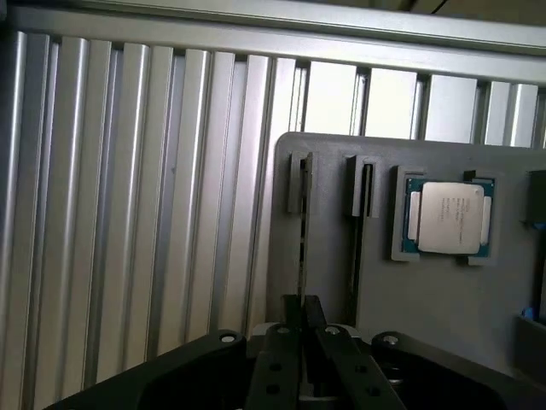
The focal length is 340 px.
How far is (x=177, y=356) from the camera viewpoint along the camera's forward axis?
91mm

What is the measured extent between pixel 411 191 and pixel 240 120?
0.115m

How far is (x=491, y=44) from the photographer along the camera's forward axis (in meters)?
0.217

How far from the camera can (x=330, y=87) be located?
0.706 feet

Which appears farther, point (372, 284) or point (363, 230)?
point (372, 284)

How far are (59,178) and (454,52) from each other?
269 millimetres

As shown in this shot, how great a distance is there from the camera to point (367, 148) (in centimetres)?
20.8

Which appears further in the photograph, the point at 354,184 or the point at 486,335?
the point at 486,335

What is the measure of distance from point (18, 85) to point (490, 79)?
306 millimetres

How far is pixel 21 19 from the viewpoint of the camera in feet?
0.695

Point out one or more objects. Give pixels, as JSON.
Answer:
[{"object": "ram", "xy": [300, 243]}]

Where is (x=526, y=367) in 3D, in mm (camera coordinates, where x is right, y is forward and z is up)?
(154, 202, -96)

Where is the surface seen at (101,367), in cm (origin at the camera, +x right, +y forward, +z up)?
(-11.1, 21.6, -10.3)

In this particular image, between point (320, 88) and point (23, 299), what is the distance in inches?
9.26

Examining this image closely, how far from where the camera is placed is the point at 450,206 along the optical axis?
195 mm

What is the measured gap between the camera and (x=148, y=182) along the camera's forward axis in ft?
0.709

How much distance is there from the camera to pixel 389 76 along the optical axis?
0.216 m
